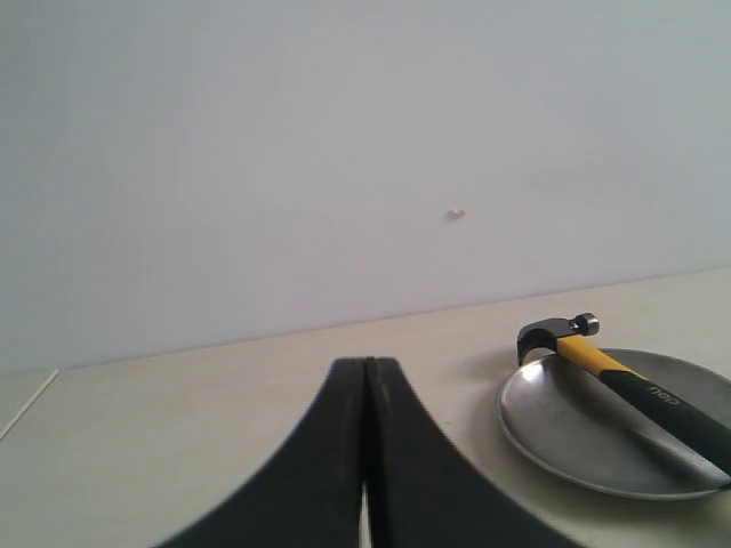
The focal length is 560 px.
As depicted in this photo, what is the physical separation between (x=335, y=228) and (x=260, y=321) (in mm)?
151

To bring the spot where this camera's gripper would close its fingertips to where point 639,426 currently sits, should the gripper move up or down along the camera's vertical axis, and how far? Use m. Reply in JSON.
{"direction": "down", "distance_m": 0.110}

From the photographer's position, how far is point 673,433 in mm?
398

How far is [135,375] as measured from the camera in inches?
26.08

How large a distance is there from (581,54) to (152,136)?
1.504 feet

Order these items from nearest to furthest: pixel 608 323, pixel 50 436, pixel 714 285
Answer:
pixel 50 436, pixel 608 323, pixel 714 285

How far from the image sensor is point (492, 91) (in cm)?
60.1

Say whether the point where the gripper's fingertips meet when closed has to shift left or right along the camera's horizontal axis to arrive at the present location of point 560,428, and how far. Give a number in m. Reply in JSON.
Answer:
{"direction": "right", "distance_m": 0.159}

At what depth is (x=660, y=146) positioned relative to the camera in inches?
25.11

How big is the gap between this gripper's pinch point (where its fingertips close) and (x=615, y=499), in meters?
0.35

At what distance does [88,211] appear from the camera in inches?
24.44

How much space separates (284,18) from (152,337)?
40.0cm

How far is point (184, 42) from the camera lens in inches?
22.12

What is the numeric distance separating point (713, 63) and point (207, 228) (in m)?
0.58

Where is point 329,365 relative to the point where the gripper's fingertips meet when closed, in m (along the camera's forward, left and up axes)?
(0.496, 0.039, -0.097)

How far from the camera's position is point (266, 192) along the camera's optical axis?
0.63 m

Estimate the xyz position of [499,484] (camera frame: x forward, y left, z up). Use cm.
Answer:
(41.5, -10.0, -17.3)

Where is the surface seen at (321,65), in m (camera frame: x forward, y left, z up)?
(0.579, 0.043, 0.188)

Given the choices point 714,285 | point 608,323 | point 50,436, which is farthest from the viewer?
point 714,285

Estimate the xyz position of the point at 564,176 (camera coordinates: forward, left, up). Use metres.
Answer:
(0.643, -0.229, 0.082)

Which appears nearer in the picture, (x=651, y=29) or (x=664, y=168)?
(x=651, y=29)

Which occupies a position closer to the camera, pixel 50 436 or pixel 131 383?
pixel 50 436

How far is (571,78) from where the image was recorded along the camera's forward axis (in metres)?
0.60

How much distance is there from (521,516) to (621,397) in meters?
0.48

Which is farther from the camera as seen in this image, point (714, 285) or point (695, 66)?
point (714, 285)

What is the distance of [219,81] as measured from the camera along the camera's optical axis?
0.58 meters

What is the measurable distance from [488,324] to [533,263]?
0.10m
